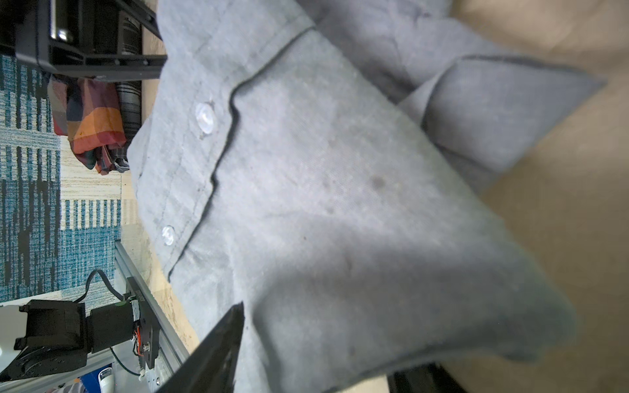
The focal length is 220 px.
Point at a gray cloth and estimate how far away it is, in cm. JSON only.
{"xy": [309, 213], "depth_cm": 8.2}
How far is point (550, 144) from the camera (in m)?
0.063
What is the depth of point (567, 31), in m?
0.060
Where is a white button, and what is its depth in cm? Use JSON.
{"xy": [204, 112], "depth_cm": 9.9}
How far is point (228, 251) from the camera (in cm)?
12.4
